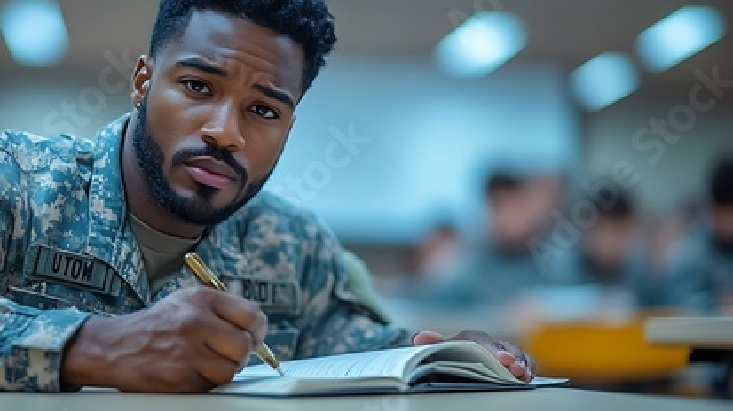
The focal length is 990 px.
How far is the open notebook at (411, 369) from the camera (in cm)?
108.8
